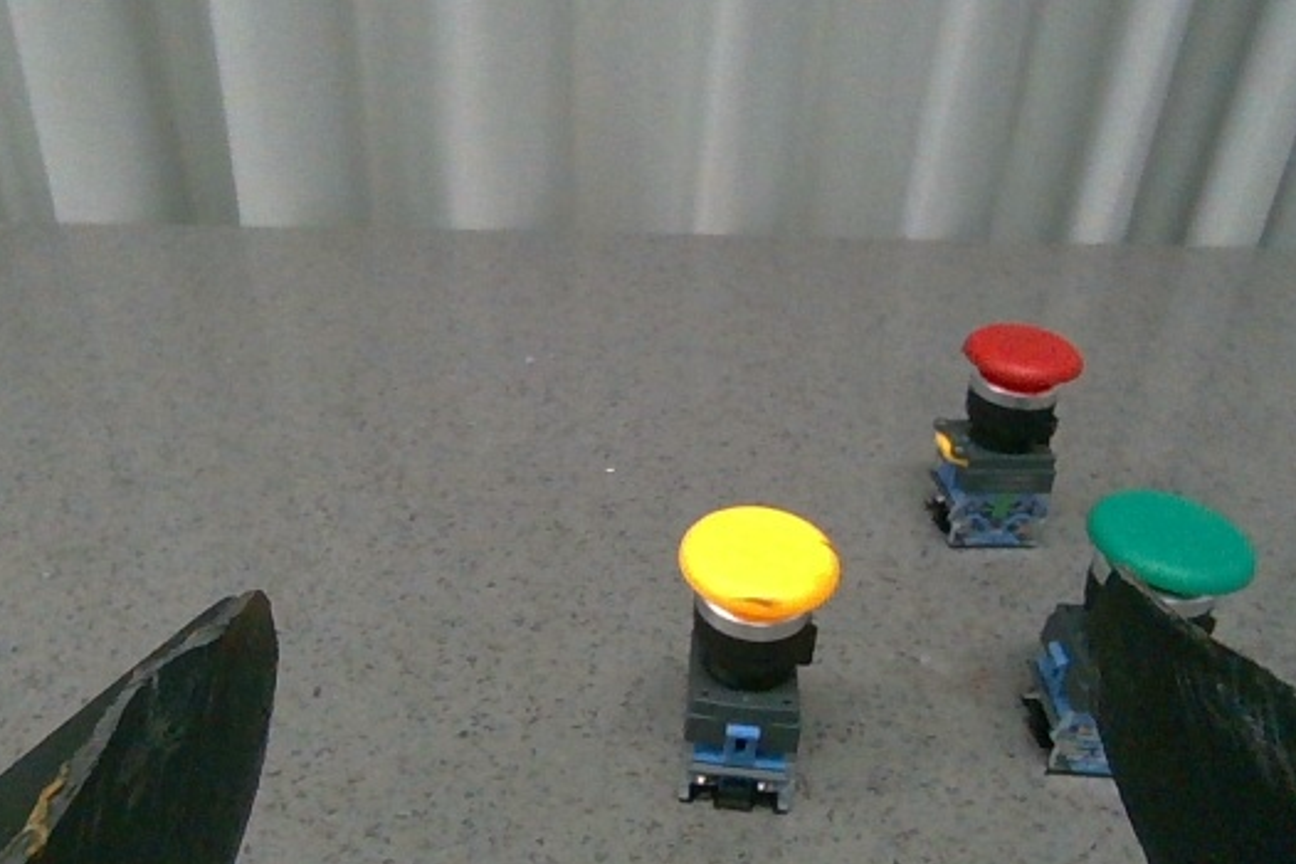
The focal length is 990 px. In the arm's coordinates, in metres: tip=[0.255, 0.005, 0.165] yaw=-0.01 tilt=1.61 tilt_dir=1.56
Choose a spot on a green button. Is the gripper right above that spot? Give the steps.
Green button: pixel (1173, 541)
Spot straight below the gripper: below the picture
Offset right in the picture ≈ 0.143 m
Offset up in the picture ≈ 0.120 m
Picture right, in the arm's axes = (cos(yaw), sin(yaw)) = (cos(-0.01), sin(-0.01)) = (1.000, -0.010)
Picture up, in the arm's axes = (-sin(yaw), cos(yaw)) = (0.010, 1.000)
Move = offset right × picture right + offset up × picture up = 0.143 × (1.000, -0.010) + 0.120 × (0.010, 1.000) = (0.144, 0.119) m
Target = tip + move = (0.255, 0.005) + (0.144, 0.119) = (0.399, 0.124) m
Length of the move = √(0.144² + 0.119²) = 0.187 m
Lined up (within 0.02 m)? 0.187 ≥ 0.02, so no
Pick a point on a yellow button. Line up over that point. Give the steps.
Yellow button: pixel (756, 643)
Spot straight below the gripper: below the picture
Offset right in the picture ≈ 0.036 m
Offset up in the picture ≈ 0.102 m
Picture right, in the arm's axes = (cos(yaw), sin(yaw)) = (cos(-0.01), sin(-0.01)) = (1.000, -0.010)
Picture up, in the arm's axes = (-sin(yaw), cos(yaw)) = (0.010, 1.000)
Move = offset right × picture right + offset up × picture up = 0.036 × (1.000, -0.010) + 0.102 × (0.010, 1.000) = (0.037, 0.102) m
Target = tip + move = (0.255, 0.005) + (0.037, 0.102) = (0.292, 0.107) m
Length of the move = √(0.037² + 0.102²) = 0.109 m
Already lined up (within 0.02 m)? 0.109 ≥ 0.02, so no
